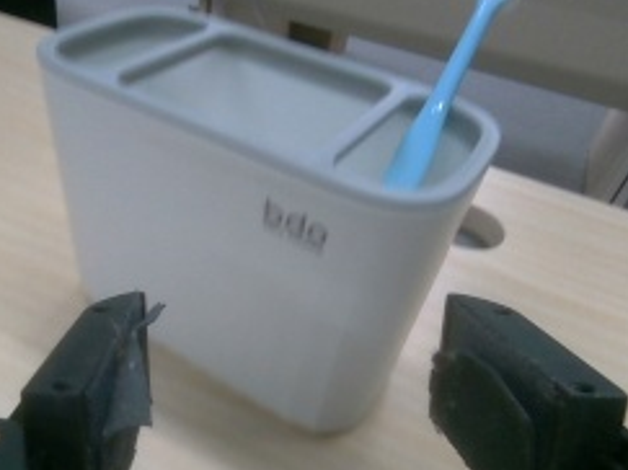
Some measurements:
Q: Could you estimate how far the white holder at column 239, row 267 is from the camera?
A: 186 mm.
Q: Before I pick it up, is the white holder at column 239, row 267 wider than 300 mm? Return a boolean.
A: False
